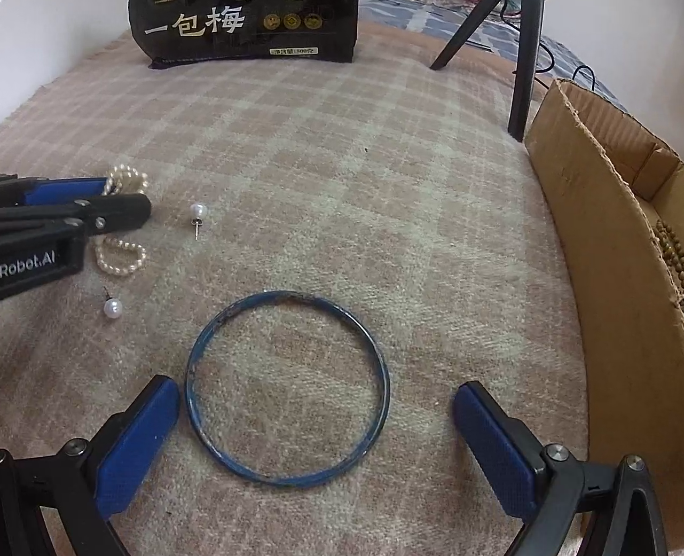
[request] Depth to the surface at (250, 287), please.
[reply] 12 cm
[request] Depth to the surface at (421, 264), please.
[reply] 14 cm
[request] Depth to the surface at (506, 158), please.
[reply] 19 cm
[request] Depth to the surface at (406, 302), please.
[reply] 13 cm
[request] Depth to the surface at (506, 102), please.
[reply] 26 cm
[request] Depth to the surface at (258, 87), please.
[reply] 22 cm
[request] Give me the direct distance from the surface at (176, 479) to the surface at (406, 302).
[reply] 11 cm
